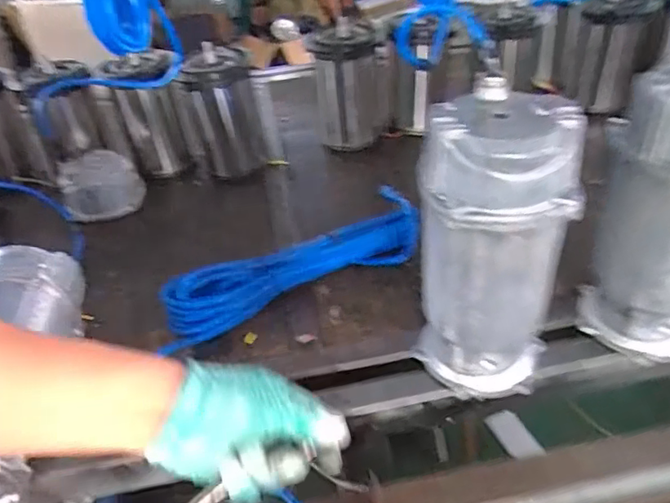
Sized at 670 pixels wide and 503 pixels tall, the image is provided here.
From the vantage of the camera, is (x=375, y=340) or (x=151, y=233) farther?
(x=151, y=233)

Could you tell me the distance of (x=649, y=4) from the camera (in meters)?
1.003

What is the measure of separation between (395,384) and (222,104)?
573mm

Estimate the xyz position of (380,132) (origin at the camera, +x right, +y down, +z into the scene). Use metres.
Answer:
(0.090, -0.234, 1.089)

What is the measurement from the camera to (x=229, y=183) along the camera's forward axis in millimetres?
1004

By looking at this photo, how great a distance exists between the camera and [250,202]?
96.8 cm

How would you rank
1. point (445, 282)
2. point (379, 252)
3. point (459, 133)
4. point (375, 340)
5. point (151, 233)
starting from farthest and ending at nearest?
point (151, 233), point (379, 252), point (375, 340), point (445, 282), point (459, 133)

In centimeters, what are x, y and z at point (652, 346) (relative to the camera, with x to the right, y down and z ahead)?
(35.5, 10.6, 62.0)

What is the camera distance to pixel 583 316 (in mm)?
661

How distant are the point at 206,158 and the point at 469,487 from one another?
77.1cm

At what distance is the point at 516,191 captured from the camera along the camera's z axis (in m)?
0.448

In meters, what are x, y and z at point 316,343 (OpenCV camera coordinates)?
(-0.023, 0.113, 0.679)

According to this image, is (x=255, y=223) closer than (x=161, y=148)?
Yes

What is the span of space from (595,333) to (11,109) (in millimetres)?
1016

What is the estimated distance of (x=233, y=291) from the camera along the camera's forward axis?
2.315ft

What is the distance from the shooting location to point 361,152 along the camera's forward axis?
1085 mm

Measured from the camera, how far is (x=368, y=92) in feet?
3.352

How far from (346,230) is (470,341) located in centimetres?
29.2

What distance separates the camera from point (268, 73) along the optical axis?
54.52 inches

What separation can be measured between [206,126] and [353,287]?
449 millimetres

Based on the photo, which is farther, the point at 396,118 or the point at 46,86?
the point at 396,118

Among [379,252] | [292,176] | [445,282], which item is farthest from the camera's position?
[292,176]

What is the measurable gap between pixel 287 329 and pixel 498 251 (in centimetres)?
31.6
